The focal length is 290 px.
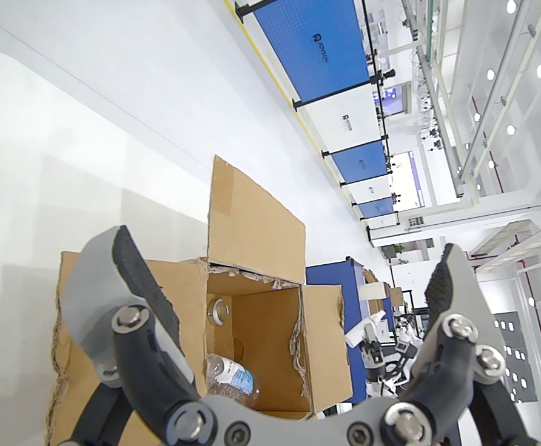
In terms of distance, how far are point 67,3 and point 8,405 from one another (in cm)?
153.0

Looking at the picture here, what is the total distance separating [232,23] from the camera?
2623 mm

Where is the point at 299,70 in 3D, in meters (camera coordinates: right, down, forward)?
(0.338, -1.751, 3.354)

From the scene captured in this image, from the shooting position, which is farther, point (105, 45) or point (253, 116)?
point (253, 116)

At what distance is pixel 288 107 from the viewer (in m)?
3.666

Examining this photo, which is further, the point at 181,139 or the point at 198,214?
the point at 181,139

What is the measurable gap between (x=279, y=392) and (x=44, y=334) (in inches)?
15.00

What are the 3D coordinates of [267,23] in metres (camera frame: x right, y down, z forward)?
(-0.028, -1.922, 2.833)

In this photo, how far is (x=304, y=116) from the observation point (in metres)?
4.184

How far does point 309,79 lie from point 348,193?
2810mm

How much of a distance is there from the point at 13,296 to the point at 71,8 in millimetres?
1443

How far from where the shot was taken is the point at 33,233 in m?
0.309

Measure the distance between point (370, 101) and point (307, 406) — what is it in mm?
4070

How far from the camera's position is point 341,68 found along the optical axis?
330.5cm

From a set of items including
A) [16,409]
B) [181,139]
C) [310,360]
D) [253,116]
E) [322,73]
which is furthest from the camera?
[322,73]

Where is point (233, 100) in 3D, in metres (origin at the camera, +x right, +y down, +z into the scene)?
(-0.290, -0.957, 2.339)

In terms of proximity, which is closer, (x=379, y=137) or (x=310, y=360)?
(x=310, y=360)

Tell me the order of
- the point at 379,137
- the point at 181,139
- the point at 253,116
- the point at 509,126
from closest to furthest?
1. the point at 181,139
2. the point at 253,116
3. the point at 379,137
4. the point at 509,126

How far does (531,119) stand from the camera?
4.899 m

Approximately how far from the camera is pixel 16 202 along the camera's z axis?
11.84 inches

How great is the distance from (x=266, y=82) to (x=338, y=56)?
855 mm

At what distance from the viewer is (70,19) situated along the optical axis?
120.3cm

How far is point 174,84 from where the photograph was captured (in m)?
1.740
